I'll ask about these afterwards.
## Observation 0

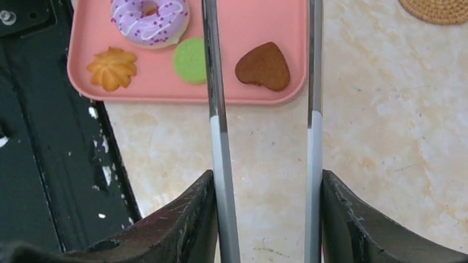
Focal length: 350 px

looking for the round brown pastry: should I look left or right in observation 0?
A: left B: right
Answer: A
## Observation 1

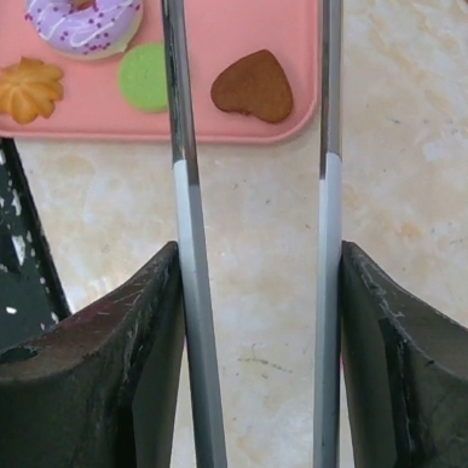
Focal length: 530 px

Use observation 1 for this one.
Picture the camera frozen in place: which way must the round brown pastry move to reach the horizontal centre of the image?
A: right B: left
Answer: A
